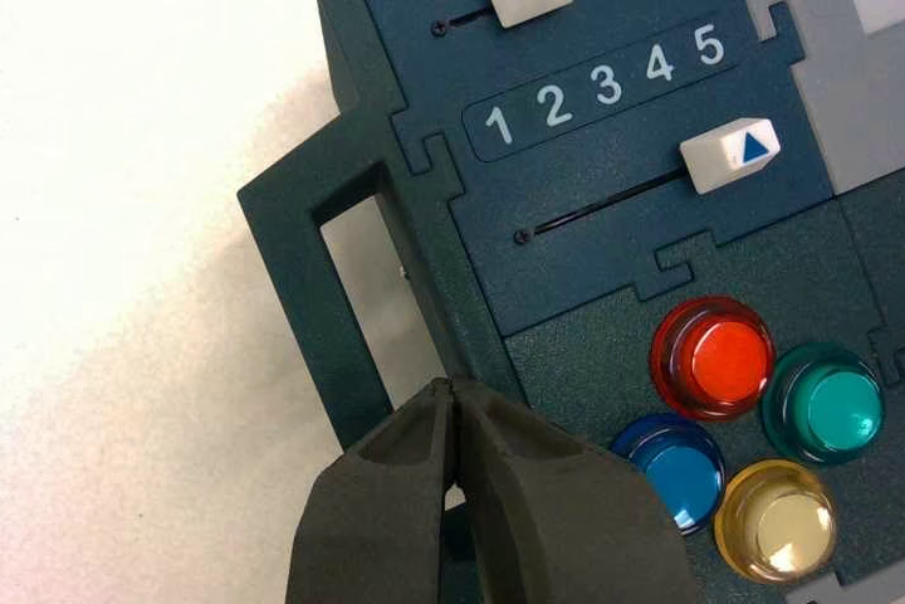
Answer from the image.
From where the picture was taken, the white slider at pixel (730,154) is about 4.9 inches away.
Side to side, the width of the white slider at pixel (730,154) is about 0.5 inches.
